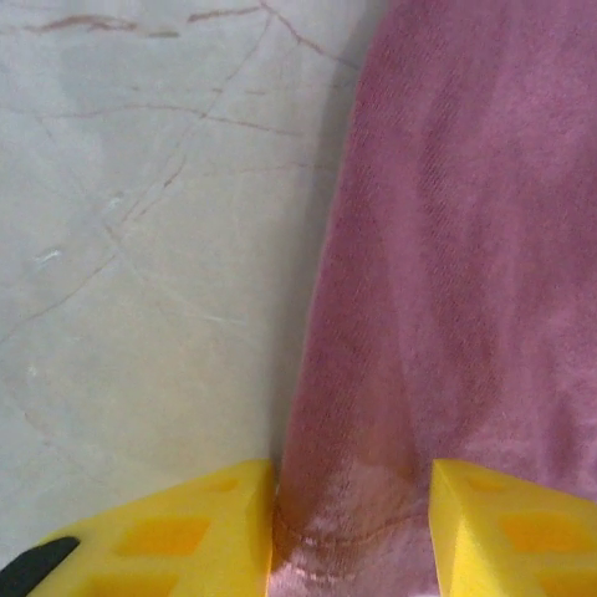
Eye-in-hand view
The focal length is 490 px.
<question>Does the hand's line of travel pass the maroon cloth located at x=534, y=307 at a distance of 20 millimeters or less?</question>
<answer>no</answer>
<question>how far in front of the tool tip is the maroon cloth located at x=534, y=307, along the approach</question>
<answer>1.3 centimeters</answer>
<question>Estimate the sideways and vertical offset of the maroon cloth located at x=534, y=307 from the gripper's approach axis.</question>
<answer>3.4 centimeters to the right / 3.1 centimeters up</answer>
